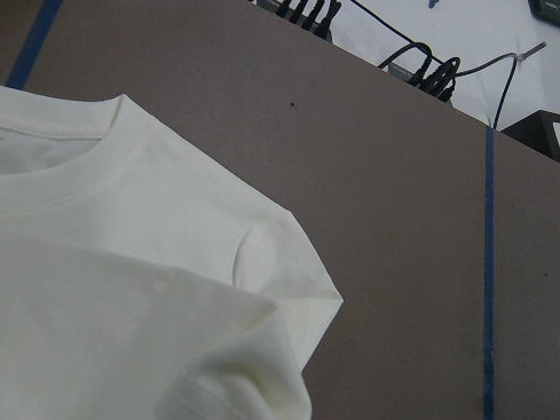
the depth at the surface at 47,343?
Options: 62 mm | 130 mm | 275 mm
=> 275 mm
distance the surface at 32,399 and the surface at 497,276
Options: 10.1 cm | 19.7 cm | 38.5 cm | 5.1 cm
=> 38.5 cm
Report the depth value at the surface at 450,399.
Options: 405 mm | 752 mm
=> 405 mm
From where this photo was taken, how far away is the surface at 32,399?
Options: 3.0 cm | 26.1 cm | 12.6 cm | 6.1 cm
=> 26.1 cm
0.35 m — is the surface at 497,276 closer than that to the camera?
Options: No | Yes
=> No
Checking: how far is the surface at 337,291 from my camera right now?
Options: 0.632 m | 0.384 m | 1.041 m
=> 0.384 m
